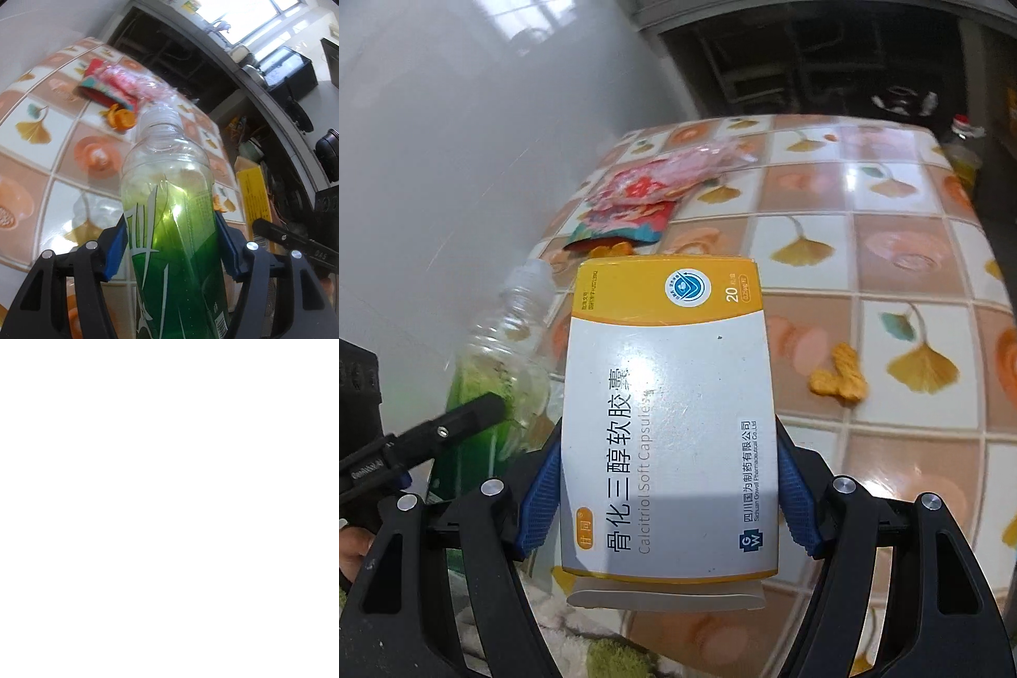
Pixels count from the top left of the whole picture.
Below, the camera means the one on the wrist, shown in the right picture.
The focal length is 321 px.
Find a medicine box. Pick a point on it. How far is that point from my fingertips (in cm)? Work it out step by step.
Where the fingertips would meet: at (674, 431), depth ≈ 12.9 cm
Medicine box: at (668, 418), depth ≈ 10.4 cm
Ahead = object depth − fingertip depth = 10.4 − 12.9 = -2.5 cm
Right of the fingertips ≈ -0.2 cm
Down from the fingertips ≈ -1.2 cm
Total distance = √(ahead² + right² + down²) = √((-2.5)² + (-0.2)² + (-1.2)²) = 2.8 cm
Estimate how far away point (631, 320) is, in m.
0.117
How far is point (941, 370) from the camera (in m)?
0.156
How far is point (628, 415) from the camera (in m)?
0.105
